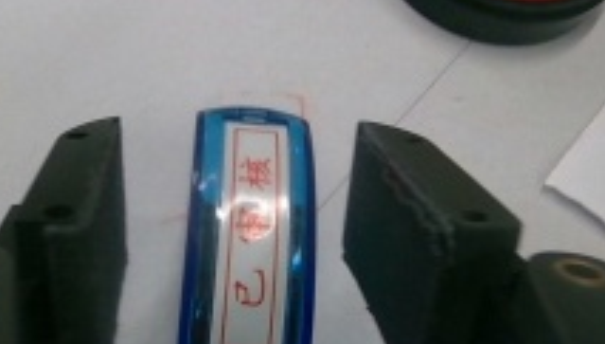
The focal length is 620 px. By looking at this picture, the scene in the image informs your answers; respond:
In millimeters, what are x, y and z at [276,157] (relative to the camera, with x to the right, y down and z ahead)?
(-4, -2, 98)

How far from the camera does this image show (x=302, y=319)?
0.292 feet

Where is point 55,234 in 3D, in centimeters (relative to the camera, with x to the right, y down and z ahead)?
(-3.1, 0.8, 7.4)

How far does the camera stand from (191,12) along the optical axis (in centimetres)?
18.1

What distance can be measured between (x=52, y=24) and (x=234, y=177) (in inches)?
4.16

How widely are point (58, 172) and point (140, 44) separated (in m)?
0.092

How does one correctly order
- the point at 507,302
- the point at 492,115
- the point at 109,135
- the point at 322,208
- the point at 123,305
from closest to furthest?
the point at 507,302 → the point at 109,135 → the point at 123,305 → the point at 322,208 → the point at 492,115

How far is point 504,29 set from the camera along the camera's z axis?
0.189 metres

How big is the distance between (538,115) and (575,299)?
0.120 metres

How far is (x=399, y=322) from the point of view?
9.2 cm

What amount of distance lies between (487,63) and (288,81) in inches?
2.30

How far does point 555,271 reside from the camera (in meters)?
0.080

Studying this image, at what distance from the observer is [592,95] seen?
193 mm

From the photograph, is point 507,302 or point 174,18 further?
point 174,18

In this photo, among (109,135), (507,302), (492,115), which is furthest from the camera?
(492,115)

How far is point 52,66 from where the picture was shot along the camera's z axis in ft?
0.539

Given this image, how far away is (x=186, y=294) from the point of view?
3.48 inches

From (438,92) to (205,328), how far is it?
4.67 inches

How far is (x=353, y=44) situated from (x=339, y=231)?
2.32 inches

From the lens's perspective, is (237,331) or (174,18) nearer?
(237,331)

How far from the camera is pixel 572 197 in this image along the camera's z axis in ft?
0.571

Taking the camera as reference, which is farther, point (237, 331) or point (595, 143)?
point (595, 143)

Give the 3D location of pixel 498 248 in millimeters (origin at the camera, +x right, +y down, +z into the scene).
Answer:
(24, 10, 81)
